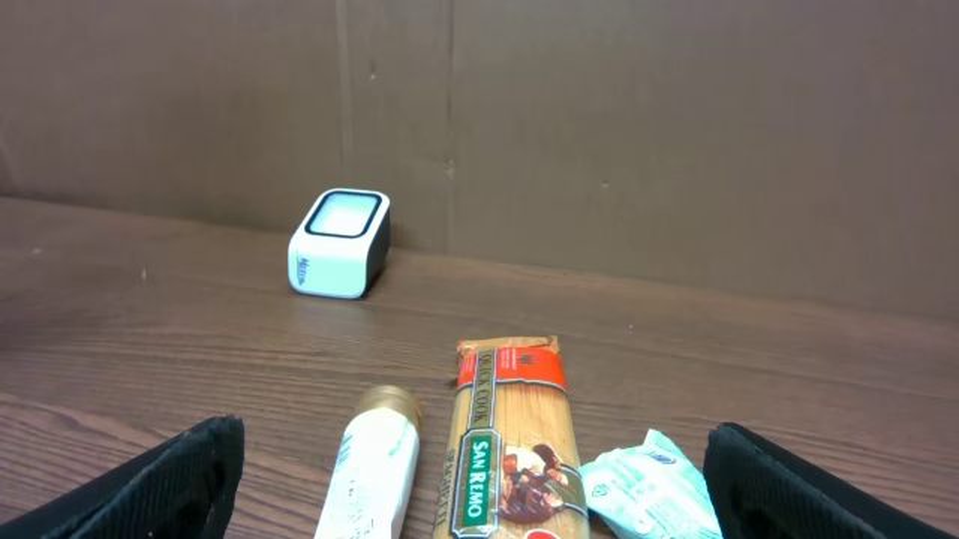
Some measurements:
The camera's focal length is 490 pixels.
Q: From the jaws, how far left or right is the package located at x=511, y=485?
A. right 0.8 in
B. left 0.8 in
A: A.
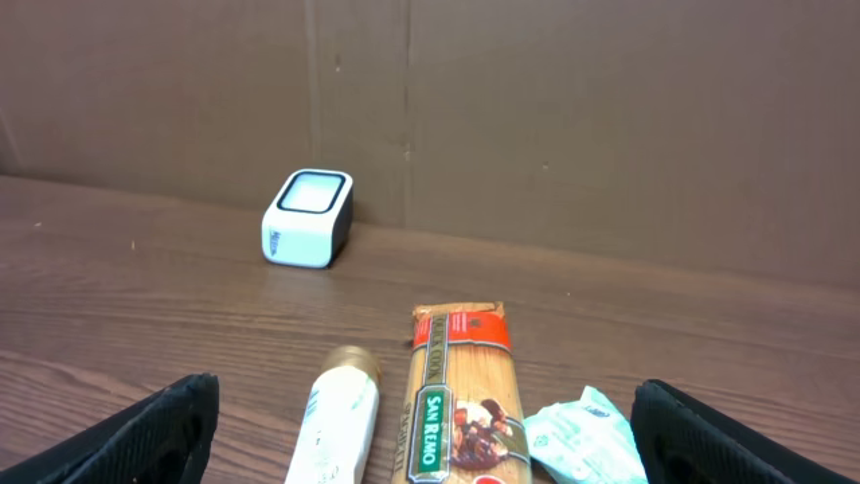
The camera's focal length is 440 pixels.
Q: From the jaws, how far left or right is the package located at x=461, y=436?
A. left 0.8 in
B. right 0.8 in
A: B.
